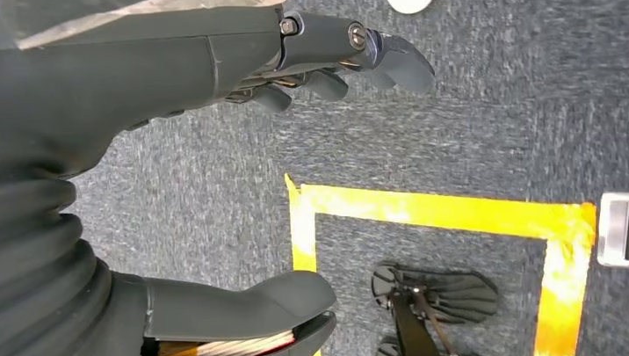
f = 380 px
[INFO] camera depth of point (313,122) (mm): 777
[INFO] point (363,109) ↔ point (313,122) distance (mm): 114
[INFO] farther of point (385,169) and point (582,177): point (385,169)
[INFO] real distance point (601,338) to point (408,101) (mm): 510
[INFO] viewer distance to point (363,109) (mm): 717
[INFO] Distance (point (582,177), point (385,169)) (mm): 320
